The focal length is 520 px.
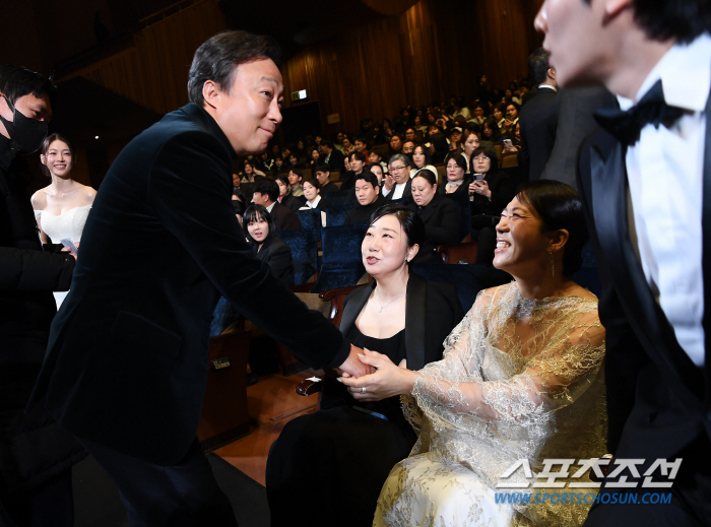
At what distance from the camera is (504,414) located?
1317mm

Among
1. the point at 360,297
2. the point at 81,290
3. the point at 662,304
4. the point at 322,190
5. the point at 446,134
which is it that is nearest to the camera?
the point at 662,304

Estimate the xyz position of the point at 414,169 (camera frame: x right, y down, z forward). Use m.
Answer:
(0.77, -1.22, 6.77)

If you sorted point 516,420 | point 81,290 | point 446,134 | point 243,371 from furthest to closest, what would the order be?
point 446,134 > point 243,371 > point 516,420 > point 81,290

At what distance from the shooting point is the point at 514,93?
1045 centimetres

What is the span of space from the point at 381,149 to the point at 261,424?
851 cm

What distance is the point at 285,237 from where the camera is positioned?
4805 mm

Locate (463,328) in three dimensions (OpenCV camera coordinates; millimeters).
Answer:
(344, 207, 1665)

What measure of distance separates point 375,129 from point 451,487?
11149mm

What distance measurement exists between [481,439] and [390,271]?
813 mm

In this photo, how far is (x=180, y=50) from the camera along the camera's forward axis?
11312 millimetres

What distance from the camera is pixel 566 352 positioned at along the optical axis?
129 cm

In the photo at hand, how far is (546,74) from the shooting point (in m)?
2.59

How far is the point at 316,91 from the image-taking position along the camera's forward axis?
15133 millimetres

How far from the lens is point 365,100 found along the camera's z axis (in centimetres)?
1451

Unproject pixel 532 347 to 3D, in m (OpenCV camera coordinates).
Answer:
(0.48, 0.23, 1.43)

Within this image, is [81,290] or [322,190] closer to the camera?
[81,290]

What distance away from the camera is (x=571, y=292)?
1.45m

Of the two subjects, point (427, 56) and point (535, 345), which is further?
point (427, 56)

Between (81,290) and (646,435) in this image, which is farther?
(81,290)

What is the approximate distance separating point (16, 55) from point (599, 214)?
489 inches

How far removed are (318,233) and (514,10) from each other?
454 inches

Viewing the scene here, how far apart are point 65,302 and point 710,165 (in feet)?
3.96
